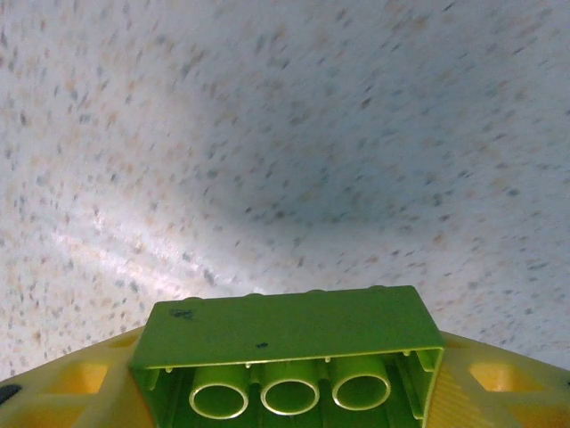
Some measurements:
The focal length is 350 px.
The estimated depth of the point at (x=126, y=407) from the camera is 0.07 m.
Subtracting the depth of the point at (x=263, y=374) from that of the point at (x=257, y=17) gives 0.03 m.
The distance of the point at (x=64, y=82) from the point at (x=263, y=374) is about 0.12 m.
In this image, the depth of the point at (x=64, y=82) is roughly 0.12 m.
